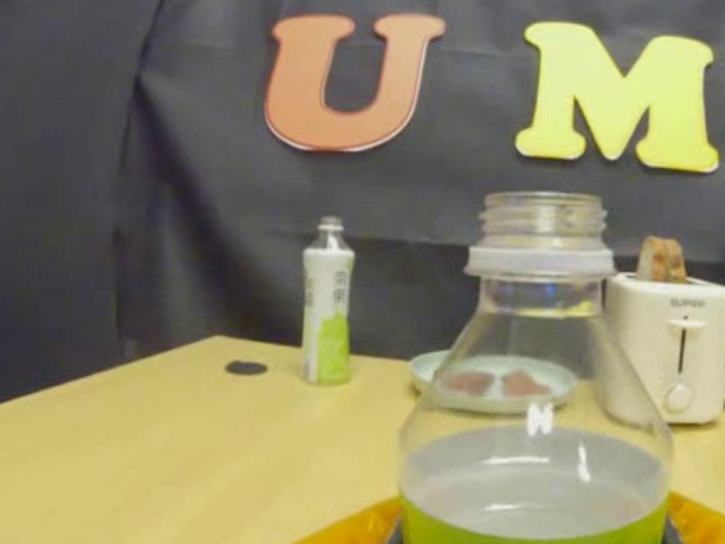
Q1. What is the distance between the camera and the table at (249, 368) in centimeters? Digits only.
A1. 68.9

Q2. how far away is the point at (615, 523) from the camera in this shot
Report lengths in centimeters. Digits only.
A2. 8.7

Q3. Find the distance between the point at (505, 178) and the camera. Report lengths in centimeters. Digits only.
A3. 84.4

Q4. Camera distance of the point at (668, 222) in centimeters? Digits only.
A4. 77.1

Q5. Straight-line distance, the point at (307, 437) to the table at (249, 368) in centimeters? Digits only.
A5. 25.5

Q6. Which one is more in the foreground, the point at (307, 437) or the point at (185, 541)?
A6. point at (185, 541)

